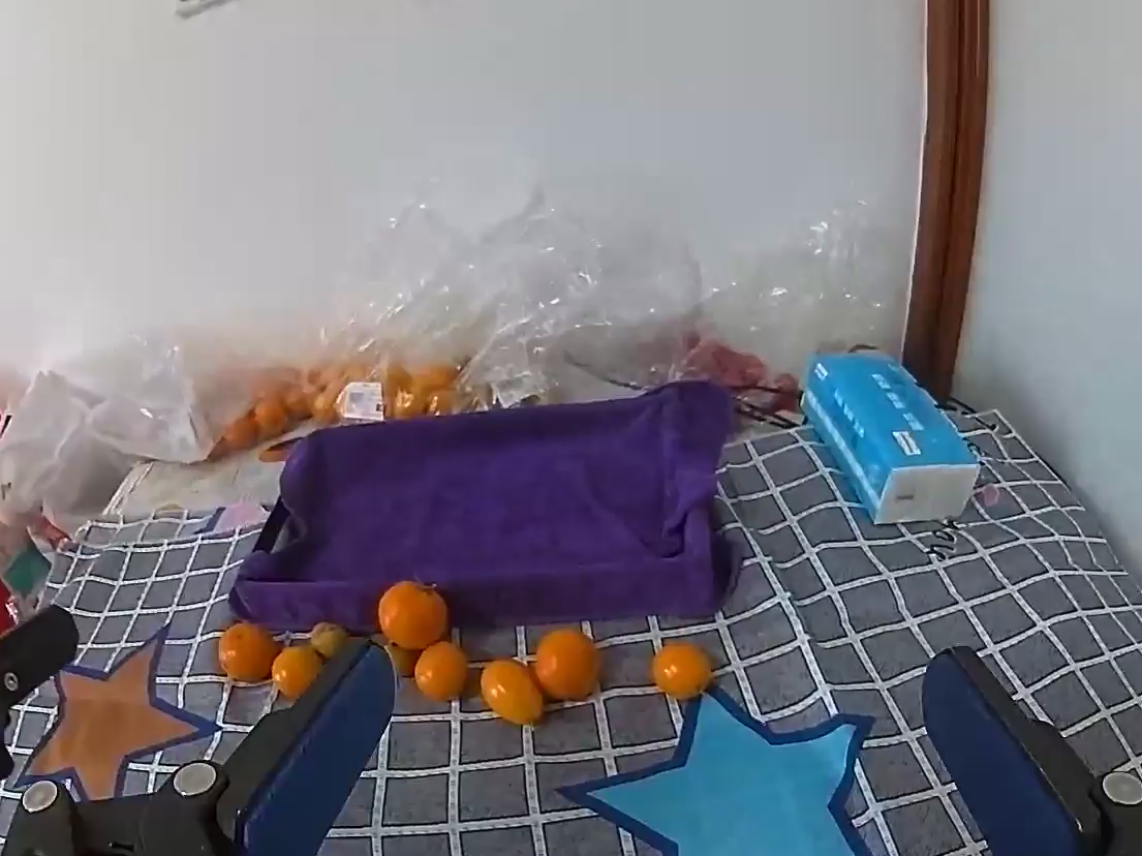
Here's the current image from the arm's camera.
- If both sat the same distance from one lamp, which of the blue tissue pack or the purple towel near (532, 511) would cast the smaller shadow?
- the blue tissue pack
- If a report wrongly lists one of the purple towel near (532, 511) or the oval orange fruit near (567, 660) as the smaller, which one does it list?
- the purple towel
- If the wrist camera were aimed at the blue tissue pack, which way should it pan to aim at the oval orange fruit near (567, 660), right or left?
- left
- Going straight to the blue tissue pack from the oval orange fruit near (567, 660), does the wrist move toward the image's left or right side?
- right
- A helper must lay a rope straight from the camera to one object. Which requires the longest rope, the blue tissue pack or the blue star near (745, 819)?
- the blue tissue pack
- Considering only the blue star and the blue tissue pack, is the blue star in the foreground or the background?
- the foreground
